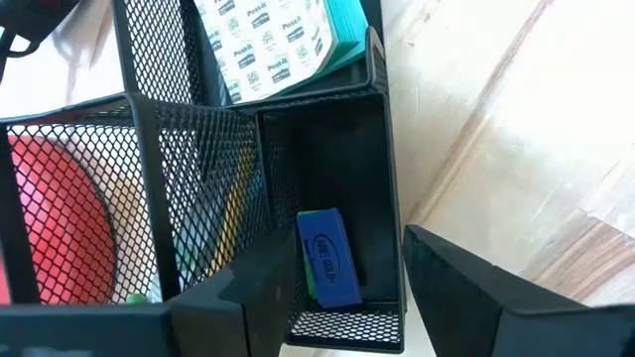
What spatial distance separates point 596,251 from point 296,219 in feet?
0.44

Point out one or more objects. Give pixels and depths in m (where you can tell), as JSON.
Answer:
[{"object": "blue eraser-like block", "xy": [329, 259], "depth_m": 0.156}, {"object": "mesh organizer", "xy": [382, 139]}]

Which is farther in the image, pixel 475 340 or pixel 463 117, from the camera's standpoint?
pixel 463 117

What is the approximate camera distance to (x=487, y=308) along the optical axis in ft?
0.20

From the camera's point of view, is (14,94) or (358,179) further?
(14,94)

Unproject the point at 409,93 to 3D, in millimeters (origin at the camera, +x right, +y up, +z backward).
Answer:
(42, 41, -150)

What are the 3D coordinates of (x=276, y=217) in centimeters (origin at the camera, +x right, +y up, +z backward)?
(-2.0, -1.6, -14.5)

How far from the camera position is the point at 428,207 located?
15.4 cm

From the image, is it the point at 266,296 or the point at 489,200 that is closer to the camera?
the point at 266,296

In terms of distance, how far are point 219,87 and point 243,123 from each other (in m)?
0.05

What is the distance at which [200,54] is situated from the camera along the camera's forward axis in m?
0.17

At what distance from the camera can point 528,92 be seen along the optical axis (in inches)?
5.37

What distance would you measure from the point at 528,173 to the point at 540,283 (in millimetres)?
51

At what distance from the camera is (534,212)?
14.1cm

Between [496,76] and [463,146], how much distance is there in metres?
0.03

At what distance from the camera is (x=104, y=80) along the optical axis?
199 mm

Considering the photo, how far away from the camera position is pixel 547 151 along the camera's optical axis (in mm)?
137

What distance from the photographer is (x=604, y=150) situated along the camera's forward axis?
13.1 centimetres
